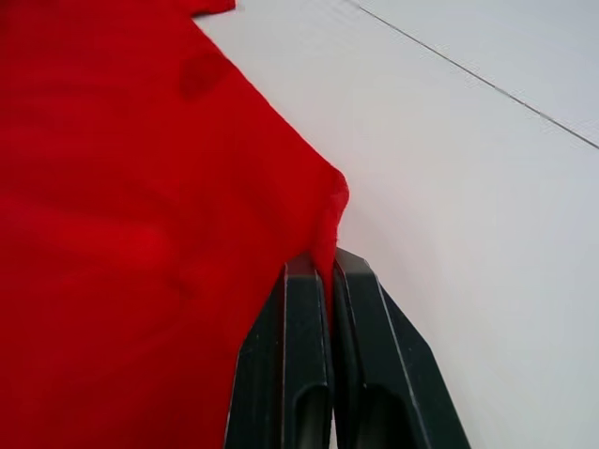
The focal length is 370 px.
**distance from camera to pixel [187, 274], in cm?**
13.6 cm

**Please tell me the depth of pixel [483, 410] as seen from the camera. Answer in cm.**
10.8 cm

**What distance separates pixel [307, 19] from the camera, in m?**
0.279 m

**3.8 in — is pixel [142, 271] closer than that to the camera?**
no

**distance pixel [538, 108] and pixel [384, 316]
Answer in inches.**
8.0 in

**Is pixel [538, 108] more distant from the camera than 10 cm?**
yes

